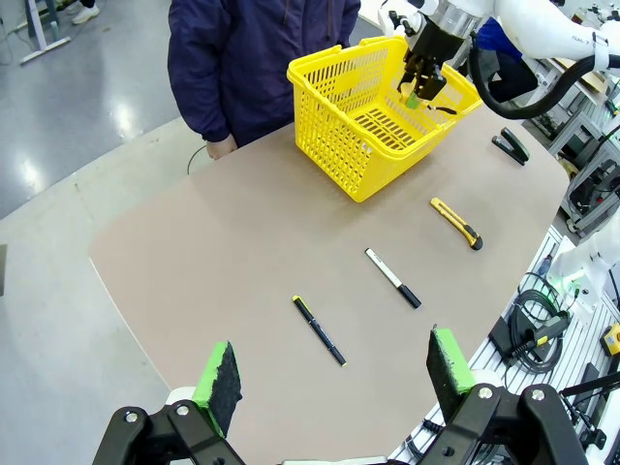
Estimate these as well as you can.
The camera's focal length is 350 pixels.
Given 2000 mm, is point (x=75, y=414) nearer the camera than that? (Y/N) Y
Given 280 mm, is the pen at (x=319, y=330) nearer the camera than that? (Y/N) N
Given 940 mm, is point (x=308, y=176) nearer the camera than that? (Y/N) Y
